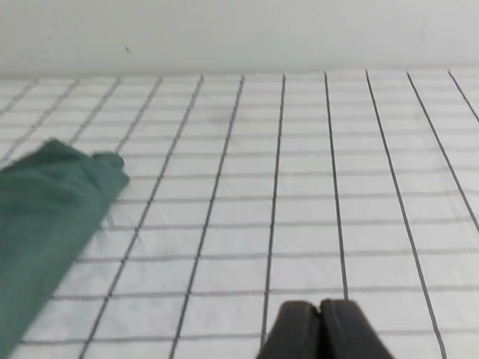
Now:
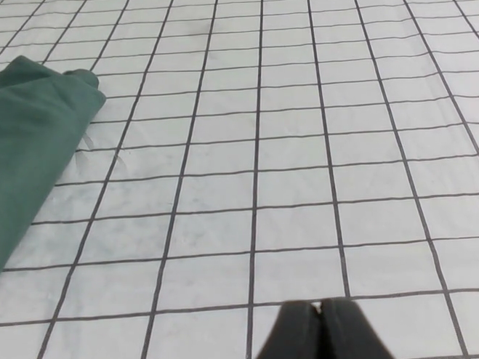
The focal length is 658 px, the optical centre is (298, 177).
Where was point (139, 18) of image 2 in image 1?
[165, 103]
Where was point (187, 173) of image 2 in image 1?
[203, 255]
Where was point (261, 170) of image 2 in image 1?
[275, 255]
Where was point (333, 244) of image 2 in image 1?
hidden
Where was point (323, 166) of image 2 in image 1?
[335, 253]
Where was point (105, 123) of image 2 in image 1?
[127, 202]
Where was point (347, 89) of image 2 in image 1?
[360, 179]
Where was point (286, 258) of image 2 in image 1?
hidden
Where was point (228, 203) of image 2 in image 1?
[241, 286]
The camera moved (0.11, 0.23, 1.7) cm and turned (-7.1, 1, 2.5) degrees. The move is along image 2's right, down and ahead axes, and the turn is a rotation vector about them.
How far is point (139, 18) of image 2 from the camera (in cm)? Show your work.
In image 1: (165, 103)
Lens distortion: small
Corrected for the turn = (165, 103) rotated by (7.1, -1, -2.5) degrees = (145, 25)
Shift in y = 25 − 18 = 7 px, too small to triangulate
Depth by eye ≈ 66.6 cm
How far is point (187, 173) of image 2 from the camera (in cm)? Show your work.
In image 1: (203, 255)
Lens distortion: small
Corrected for the turn = (203, 255) rotated by (7.1, -1, -2.5) degrees = (194, 178)
Shift in x = 194 − 187 = 7 px, too small to triangulate
Depth by eye ≈ 43.3 cm
